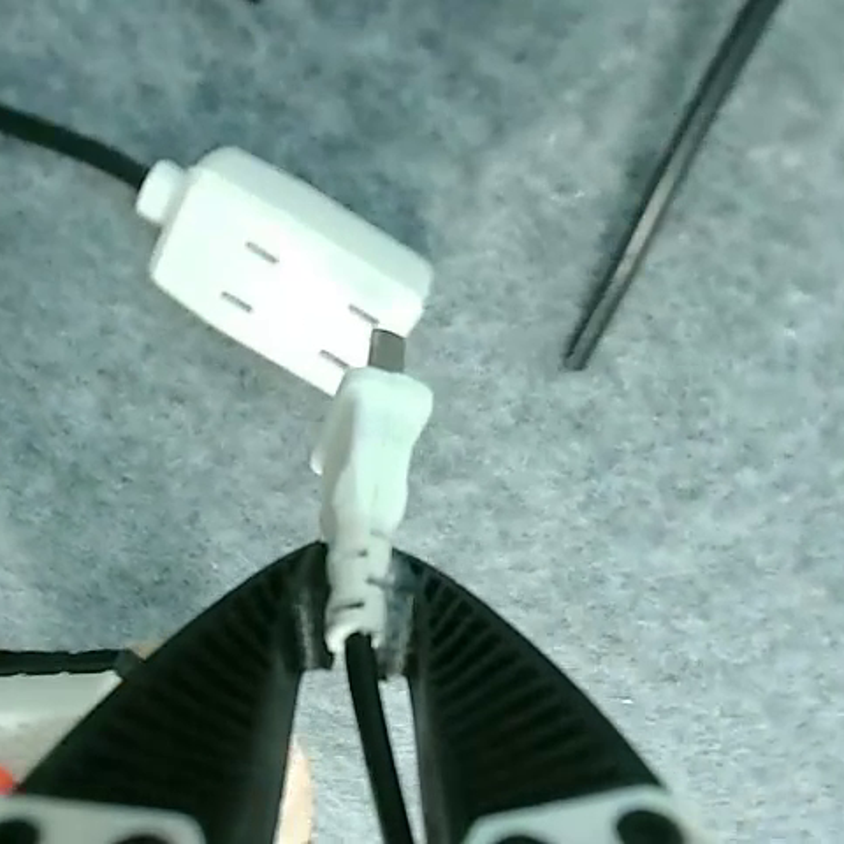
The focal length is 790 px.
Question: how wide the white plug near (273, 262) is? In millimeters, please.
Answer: I'd put it at 32 mm.

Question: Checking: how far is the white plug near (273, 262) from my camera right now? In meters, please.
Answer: Its depth is about 0.146 m.

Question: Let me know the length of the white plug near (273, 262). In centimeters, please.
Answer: About 5.3 cm, I think.

